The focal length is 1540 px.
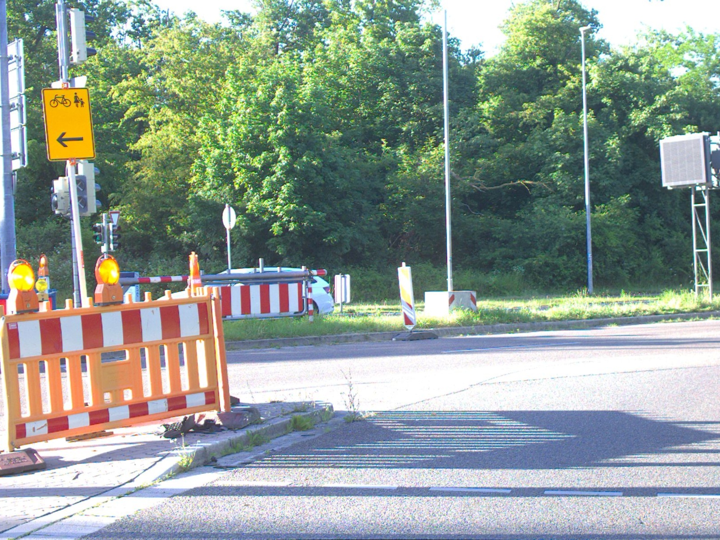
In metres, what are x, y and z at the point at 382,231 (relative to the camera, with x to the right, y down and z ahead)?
(0.85, -1.46, 58.48)

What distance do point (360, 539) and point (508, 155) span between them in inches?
2217

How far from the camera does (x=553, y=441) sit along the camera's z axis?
12159 mm

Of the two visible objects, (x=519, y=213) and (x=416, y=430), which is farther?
(x=519, y=213)

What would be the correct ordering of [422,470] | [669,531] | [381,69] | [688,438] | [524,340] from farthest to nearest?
[381,69]
[524,340]
[688,438]
[422,470]
[669,531]

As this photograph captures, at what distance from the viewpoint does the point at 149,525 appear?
28.1 feet

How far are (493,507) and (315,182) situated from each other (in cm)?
4630

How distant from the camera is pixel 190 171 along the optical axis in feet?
206

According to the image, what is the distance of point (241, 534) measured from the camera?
27.1 ft

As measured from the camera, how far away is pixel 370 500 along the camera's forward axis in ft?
30.9

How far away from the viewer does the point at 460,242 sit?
202 feet

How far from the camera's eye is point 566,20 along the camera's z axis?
2649 inches

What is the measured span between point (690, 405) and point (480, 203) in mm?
48049

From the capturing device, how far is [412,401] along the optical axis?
50.2ft

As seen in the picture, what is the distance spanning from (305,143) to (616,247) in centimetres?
1348

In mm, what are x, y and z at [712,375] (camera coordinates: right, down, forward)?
(4154, 1238, 18158)

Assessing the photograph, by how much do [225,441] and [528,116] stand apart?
183 ft

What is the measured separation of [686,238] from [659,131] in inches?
241

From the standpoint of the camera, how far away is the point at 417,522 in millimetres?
8771

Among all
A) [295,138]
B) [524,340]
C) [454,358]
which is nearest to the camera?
[454,358]

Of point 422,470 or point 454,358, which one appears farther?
point 454,358

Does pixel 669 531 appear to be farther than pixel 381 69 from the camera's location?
No

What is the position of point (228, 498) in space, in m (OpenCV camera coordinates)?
(-0.80, 1.39, 9.43)
